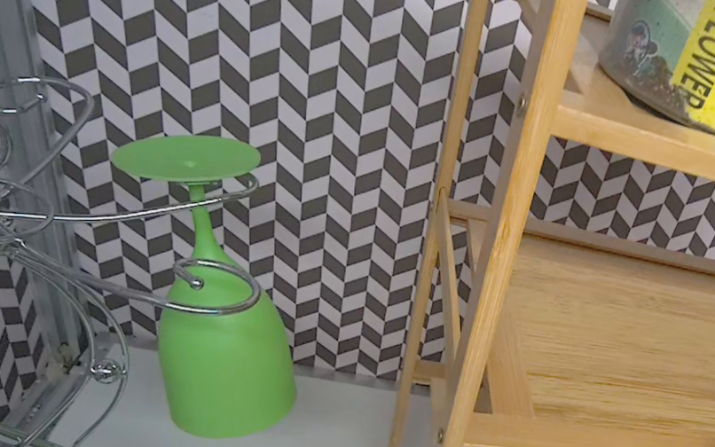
The estimated depth of point (2, 269) from the camera is 669mm.
From the viewpoint of this photo, point (510, 314) is 330mm away.
Looking through the camera, point (575, 443) is about 248mm away.
Between point (506, 389) and point (506, 173), the one that lies farther from the camera is point (506, 389).
From the lens, point (658, 125) is about 200mm away.
Measured in 3D, the distance from point (575, 443) to point (483, 252) is 104mm.
The real-world distance between point (2, 269) and point (506, 389) is approximately 553mm.
The distance from the camera to point (483, 252) is 212mm.
